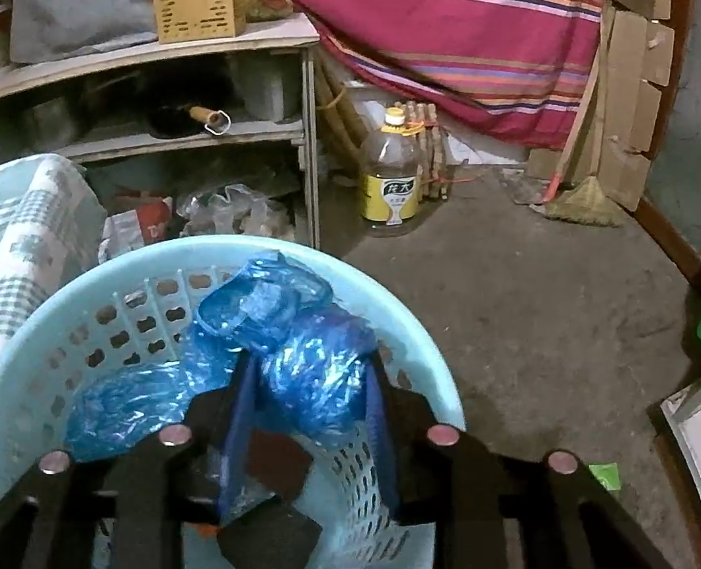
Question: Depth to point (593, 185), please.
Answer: about 1.169 metres

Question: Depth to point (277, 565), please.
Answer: about 0.269 metres

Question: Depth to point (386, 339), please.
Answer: about 0.226 metres

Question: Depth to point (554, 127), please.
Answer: about 1.213 metres

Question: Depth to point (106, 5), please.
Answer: about 0.526 metres

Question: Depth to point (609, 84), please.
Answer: about 1.070 metres

